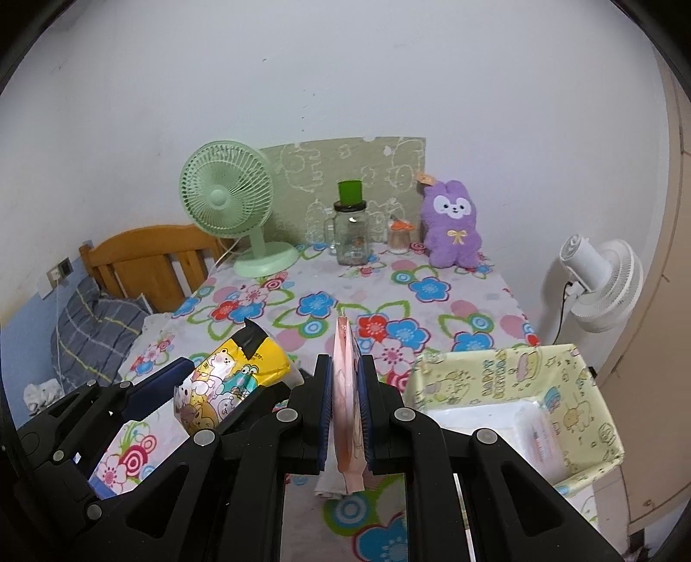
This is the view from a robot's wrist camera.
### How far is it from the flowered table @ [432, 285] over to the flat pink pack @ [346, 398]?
444mm

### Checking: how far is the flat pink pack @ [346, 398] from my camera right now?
107mm

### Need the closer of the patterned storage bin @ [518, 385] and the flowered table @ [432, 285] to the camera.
the patterned storage bin

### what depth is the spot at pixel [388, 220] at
680mm

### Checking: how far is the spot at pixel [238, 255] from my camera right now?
725mm

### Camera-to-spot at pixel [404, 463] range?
65mm

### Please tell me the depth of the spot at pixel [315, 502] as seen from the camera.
206mm

